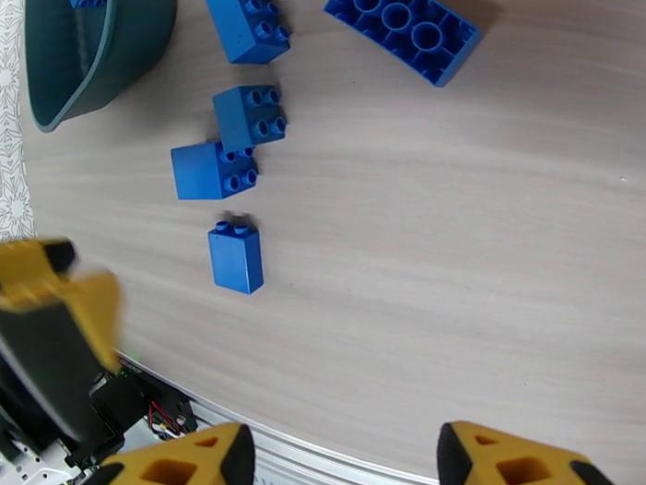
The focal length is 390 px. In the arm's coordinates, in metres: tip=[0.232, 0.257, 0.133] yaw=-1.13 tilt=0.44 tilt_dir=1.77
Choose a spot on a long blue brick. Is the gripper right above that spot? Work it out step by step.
Long blue brick: at (383, 7)
Going straight down, the gripper lands at: (456, 266)
Offset right in the image ≈ -0.032 m
Offset up in the image ≈ 0.122 m
Image right, in the arm's axes = (cos(yaw), sin(yaw)) = (cos(-1.13), sin(-1.13)) = (0.427, -0.904)
Image up, in the arm's axes = (-sin(yaw), cos(yaw)) = (0.904, 0.427)
Move = offset right · image right + offset up · image up = -0.032 · (0.427, -0.904) + 0.122 · (0.904, 0.427) = (0.097, 0.081) m
Goal = tip + move = (0.232, 0.257) + (0.097, 0.081) = (0.329, 0.338) m
Length of the move = √(0.097² + 0.081²) = 0.126 m
Lined up (within 0.02 m)? 0.126 ≥ 0.02, so no
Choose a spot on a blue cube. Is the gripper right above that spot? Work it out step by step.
Blue cube: at (233, 242)
Going straight down, the gripper lands at: (456, 266)
Offset right in the image ≈ -0.129 m
Offset up in the image ≈ -0.001 m
Image right, in the arm's axes = (cos(yaw), sin(yaw)) = (cos(-1.13), sin(-1.13)) = (0.427, -0.904)
Image up, in the arm's axes = (-sin(yaw), cos(yaw)) = (0.904, 0.427)
Move = offset right · image right + offset up · image up = -0.129 · (0.427, -0.904) + (-0.001) · (0.904, 0.427) = (-0.056, 0.116) m
Goal = tip + move = (0.232, 0.257) + (-0.056, 0.116) = (0.176, 0.373) m
Length of the move = √((-0.056)² + 0.116²) = 0.129 m
Lined up (within 0.02 m)? 0.129 ≥ 0.02, so no
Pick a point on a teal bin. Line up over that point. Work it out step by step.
Teal bin: at (84, 54)
Going straight down, the gripper lands at: (456, 266)
Offset right in the image ≈ -0.322 m
Offset up in the image ≈ 0.155 m
Image right, in the arm's axes = (cos(yaw), sin(yaw)) = (cos(-1.13), sin(-1.13)) = (0.427, -0.904)
Image up, in the arm's axes = (-sin(yaw), cos(yaw)) = (0.904, 0.427)
Move = offset right · image right + offset up · image up = -0.322 · (0.427, -0.904) + 0.155 · (0.904, 0.427) = (0.003, 0.357) m
Goal = tip + move = (0.232, 0.257) + (0.003, 0.357) = (0.235, 0.614) m
Length of the move = √(0.003² + 0.357²) = 0.357 m
Lined up to begin with (within 0.02 m)? 0.357 ≥ 0.02, so no
